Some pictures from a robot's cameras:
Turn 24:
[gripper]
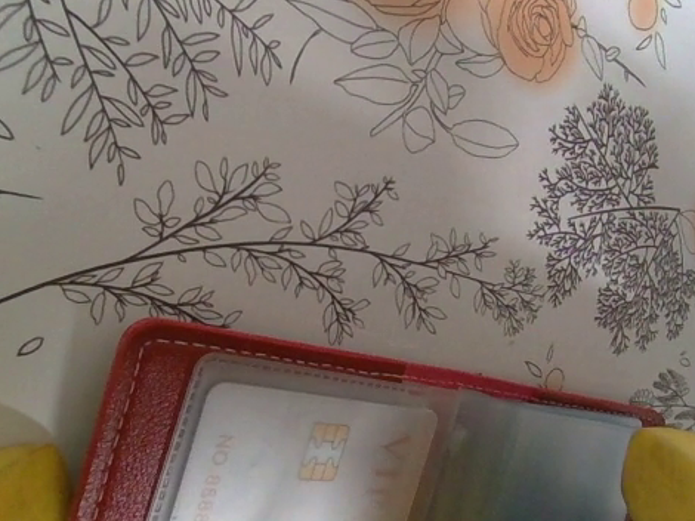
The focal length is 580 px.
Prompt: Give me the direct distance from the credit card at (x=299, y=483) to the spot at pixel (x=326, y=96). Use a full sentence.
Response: The distance separating the credit card at (x=299, y=483) and the spot at pixel (x=326, y=96) is roughly 7.5 cm.

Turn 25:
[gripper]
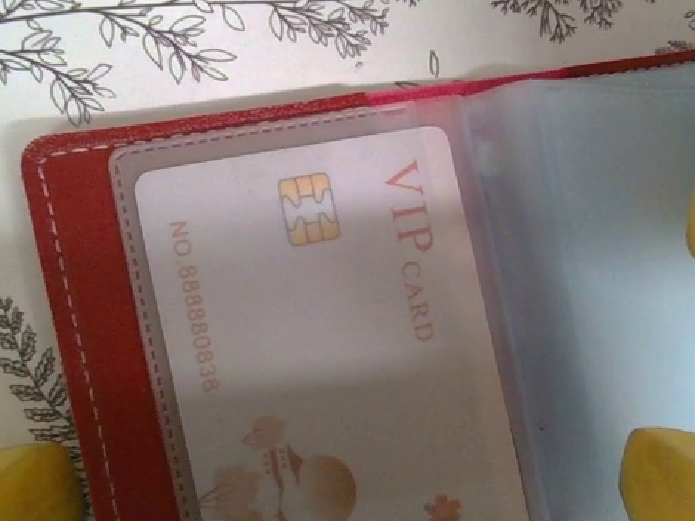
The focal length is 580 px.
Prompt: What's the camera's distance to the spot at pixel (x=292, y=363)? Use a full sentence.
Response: Seen from the camera, the spot at pixel (x=292, y=363) lies at a depth of 9.4 cm.

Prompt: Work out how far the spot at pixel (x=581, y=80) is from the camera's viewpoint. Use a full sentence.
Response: The distance between the lens and the spot at pixel (x=581, y=80) is 11.1 cm.

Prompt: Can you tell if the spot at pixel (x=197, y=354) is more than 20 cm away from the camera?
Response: No.

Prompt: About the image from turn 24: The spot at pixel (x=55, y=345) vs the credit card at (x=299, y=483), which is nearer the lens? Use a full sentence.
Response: From the camera's viewpoint, the closer of the spot at pixel (x=55, y=345) and the credit card at (x=299, y=483) is the spot at pixel (x=55, y=345).

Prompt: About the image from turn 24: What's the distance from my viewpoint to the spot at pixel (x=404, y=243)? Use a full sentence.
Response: Measured from the camera, the spot at pixel (x=404, y=243) is 12.3 cm away.

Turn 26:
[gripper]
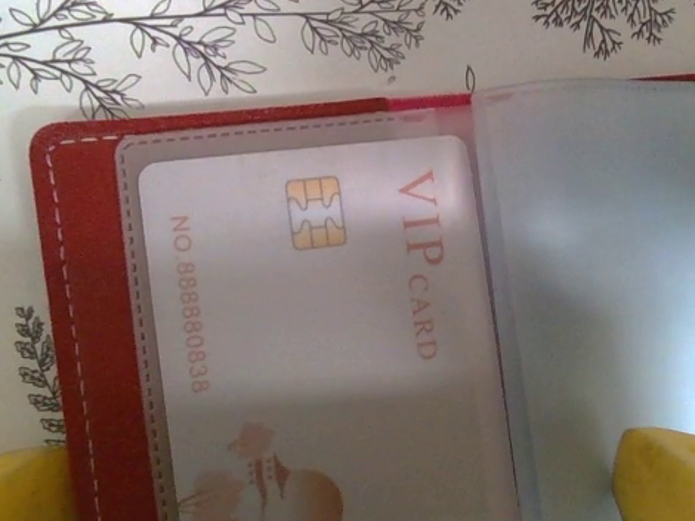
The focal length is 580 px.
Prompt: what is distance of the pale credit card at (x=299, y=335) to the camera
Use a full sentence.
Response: Measured from the camera, the pale credit card at (x=299, y=335) is 9.2 cm away.

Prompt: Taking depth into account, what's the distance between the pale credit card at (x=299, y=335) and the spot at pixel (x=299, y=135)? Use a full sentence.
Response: Taking depth into account, the pale credit card at (x=299, y=335) and the spot at pixel (x=299, y=135) are 3.3 cm apart.

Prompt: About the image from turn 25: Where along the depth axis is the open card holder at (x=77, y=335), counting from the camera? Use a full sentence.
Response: Along the camera's viewing axis, the open card holder at (x=77, y=335) is 8.8 cm out.

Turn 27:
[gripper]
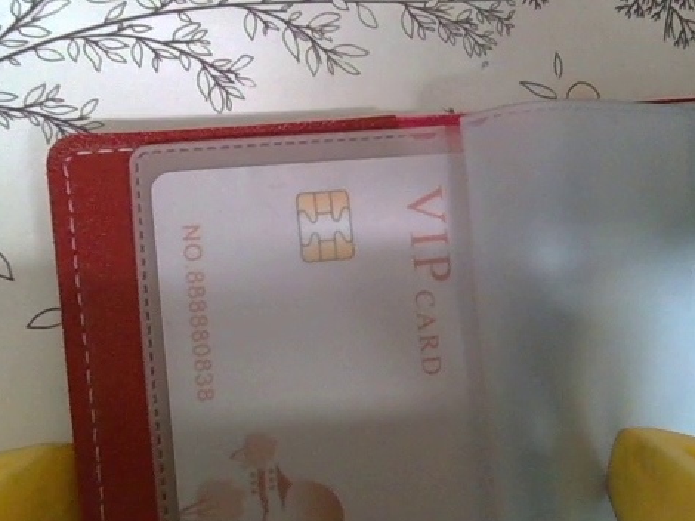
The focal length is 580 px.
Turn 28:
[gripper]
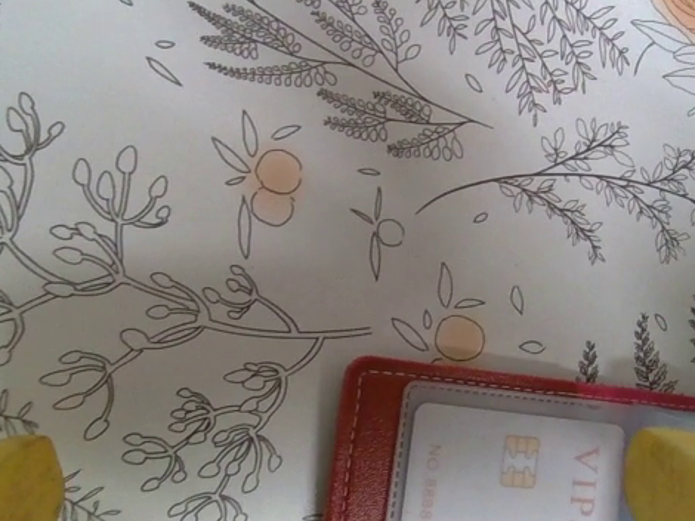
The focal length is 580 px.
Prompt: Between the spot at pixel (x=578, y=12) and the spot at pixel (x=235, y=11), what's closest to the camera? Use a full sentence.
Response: Comparing the spot at pixel (x=578, y=12) with the spot at pixel (x=235, y=11), the nearer to the camera is the spot at pixel (x=235, y=11).

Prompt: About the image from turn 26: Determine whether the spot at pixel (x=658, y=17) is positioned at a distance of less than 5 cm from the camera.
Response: No.

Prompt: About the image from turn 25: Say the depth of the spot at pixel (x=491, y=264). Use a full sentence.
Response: The range from the camera to the spot at pixel (x=491, y=264) is 10.4 cm.

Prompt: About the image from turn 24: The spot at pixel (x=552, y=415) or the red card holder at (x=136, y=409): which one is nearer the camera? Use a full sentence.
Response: Of the spot at pixel (x=552, y=415) and the red card holder at (x=136, y=409), the lower depth value goes to the red card holder at (x=136, y=409).

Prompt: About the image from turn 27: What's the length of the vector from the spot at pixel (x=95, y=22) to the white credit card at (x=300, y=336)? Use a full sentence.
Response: A straight line from the spot at pixel (x=95, y=22) to the white credit card at (x=300, y=336) would be 6.5 cm long.

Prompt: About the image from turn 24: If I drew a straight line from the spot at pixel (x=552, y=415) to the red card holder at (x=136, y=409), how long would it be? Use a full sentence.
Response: The direct distance between the spot at pixel (x=552, y=415) and the red card holder at (x=136, y=409) works out to 10.7 cm.

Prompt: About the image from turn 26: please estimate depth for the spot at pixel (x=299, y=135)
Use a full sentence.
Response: From where the picture was taken, the spot at pixel (x=299, y=135) is about 9.5 cm away.

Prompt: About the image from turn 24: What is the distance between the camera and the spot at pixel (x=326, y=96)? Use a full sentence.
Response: The range from the camera to the spot at pixel (x=326, y=96) is 10.9 cm.

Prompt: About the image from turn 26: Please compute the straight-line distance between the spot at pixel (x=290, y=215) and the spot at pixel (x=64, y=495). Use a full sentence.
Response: A straight line from the spot at pixel (x=290, y=215) to the spot at pixel (x=64, y=495) would be 5.7 cm long.

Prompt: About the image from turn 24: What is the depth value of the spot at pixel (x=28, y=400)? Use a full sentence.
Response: Along the camera's viewing axis, the spot at pixel (x=28, y=400) is 8.9 cm out.

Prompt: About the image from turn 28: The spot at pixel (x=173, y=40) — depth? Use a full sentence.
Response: The spot at pixel (x=173, y=40) appears at a camera distance of 12.5 cm.

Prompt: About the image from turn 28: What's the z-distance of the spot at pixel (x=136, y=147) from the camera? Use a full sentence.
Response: Relative to the camera, the spot at pixel (x=136, y=147) sits at a depth of 12.2 cm.

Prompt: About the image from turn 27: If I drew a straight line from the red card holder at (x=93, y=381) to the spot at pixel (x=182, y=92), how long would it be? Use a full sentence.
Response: Between the red card holder at (x=93, y=381) and the spot at pixel (x=182, y=92), the distance is 5.1 cm.

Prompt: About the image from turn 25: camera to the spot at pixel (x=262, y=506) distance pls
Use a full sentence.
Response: From where the picture was taken, the spot at pixel (x=262, y=506) is about 9.2 cm away.

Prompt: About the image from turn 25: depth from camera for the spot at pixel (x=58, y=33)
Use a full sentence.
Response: From the lens, the spot at pixel (x=58, y=33) is about 9.5 cm away.

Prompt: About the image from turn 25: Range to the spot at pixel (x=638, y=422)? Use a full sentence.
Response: The scene depth at the spot at pixel (x=638, y=422) is 10.3 cm.

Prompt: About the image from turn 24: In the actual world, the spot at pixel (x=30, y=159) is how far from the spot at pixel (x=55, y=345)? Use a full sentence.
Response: From the spot at pixel (x=30, y=159) to the spot at pixel (x=55, y=345) it is 2.9 cm.

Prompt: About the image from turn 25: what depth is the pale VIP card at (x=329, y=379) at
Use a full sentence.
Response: The camera's distance to the pale VIP card at (x=329, y=379) comes out to 9.5 cm.

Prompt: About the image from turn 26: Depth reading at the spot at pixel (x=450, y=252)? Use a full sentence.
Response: The spot at pixel (x=450, y=252) is at a depth of 9.7 cm.

